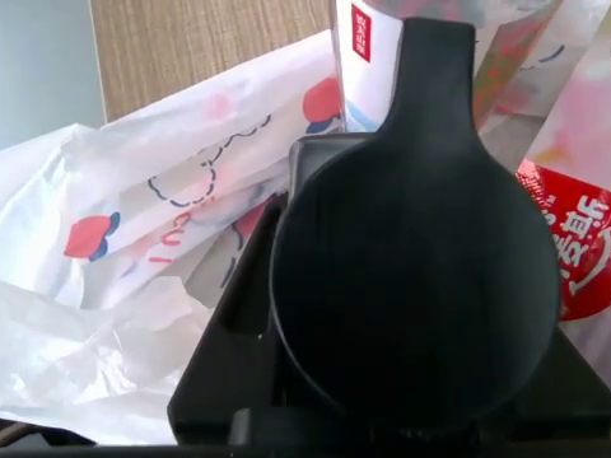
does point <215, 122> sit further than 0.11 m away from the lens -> Yes.
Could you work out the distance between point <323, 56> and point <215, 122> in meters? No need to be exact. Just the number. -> 0.06
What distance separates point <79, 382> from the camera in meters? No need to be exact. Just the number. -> 0.13
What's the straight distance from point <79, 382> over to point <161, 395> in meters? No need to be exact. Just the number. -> 0.02
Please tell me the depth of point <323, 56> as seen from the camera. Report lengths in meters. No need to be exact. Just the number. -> 0.19
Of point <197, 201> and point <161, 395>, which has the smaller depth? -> point <161, 395>
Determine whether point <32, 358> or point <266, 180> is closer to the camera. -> point <32, 358>
